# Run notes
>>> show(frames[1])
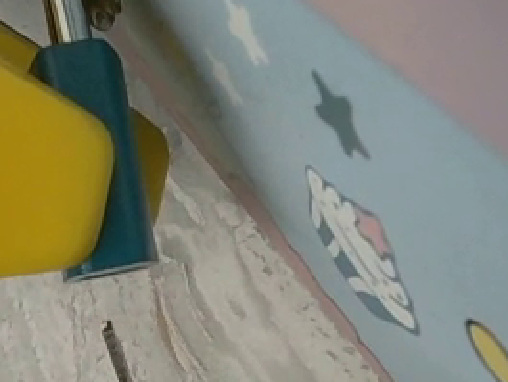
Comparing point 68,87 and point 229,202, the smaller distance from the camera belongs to point 68,87.
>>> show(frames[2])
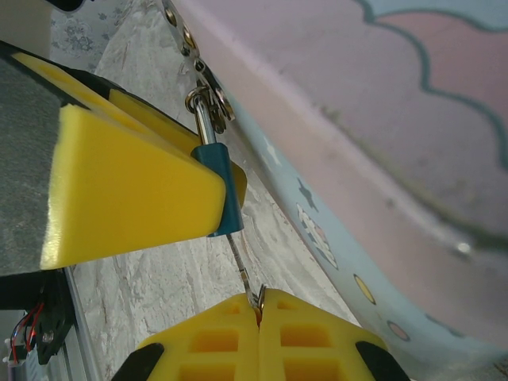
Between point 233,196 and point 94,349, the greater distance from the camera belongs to point 94,349.
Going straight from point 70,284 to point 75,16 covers 47 cm.
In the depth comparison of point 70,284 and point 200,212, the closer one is point 200,212.
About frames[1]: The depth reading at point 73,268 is 8 cm.
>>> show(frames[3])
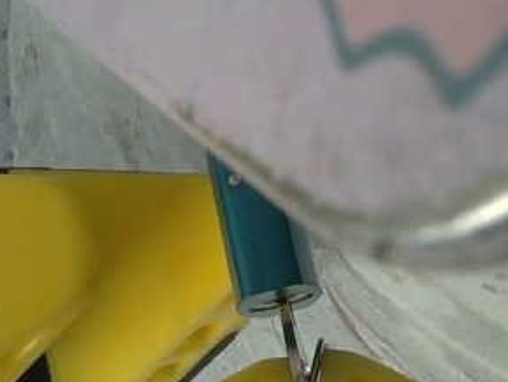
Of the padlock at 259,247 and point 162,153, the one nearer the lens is the padlock at 259,247.
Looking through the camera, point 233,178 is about 9 cm away.
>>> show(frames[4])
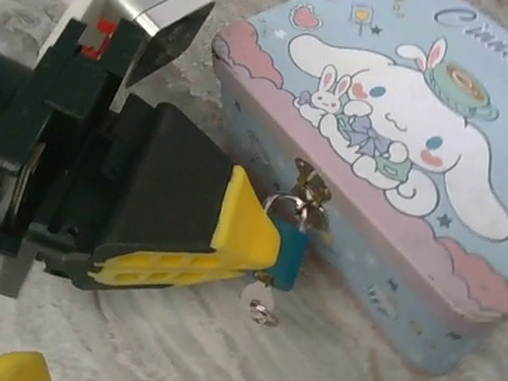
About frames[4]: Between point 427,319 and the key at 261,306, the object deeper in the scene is the key at 261,306.
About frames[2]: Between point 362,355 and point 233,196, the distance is 5 cm.
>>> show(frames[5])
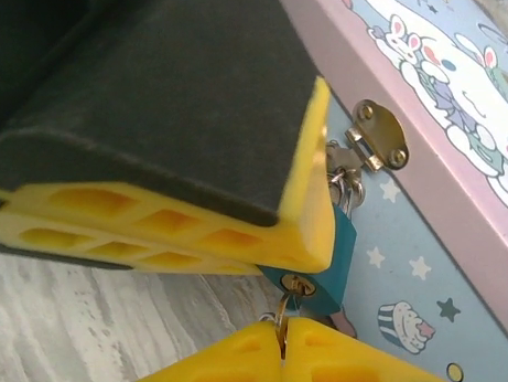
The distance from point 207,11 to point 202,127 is 2 cm.
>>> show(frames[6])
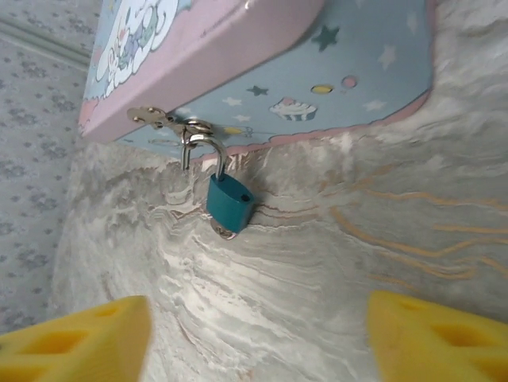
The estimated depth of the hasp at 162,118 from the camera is 12 cm.
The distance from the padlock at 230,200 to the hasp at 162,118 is 5 cm.
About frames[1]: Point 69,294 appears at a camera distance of 22 cm.
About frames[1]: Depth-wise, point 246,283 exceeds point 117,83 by 10 cm.
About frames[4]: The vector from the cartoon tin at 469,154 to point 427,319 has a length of 7 cm.
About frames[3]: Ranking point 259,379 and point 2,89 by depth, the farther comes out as point 2,89.
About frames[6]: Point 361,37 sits 8 cm from the camera.
